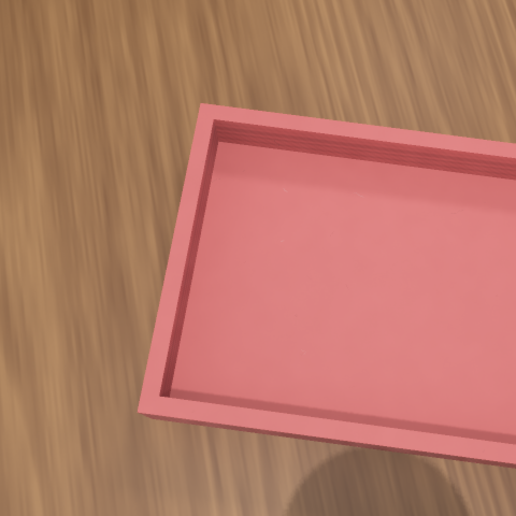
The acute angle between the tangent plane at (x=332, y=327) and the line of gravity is 90 degrees.
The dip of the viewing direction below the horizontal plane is 72 degrees.
